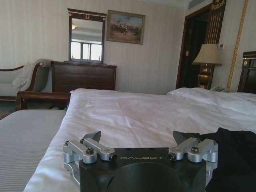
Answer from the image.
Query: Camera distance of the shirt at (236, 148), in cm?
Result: About 45.8 cm.
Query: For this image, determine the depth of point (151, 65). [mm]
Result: About 3584 mm.
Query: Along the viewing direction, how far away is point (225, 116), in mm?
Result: About 963 mm.
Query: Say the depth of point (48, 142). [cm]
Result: About 82.7 cm.
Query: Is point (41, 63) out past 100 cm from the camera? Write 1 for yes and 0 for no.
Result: 1
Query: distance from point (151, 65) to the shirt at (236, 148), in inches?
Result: About 128.3 in.
